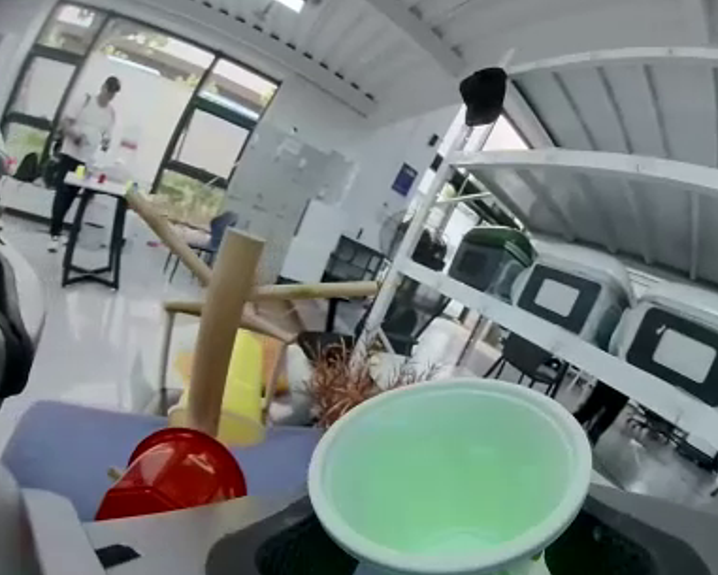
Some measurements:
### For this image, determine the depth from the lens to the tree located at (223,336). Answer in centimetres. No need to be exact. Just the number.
15

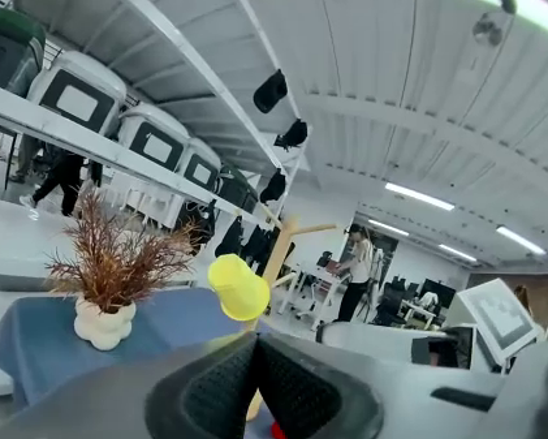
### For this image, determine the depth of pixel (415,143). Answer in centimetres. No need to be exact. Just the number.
236

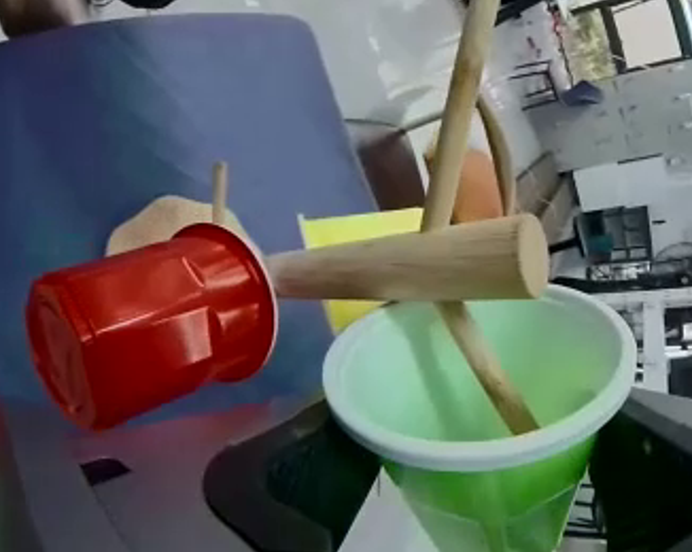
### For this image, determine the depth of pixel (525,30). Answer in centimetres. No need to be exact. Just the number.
252

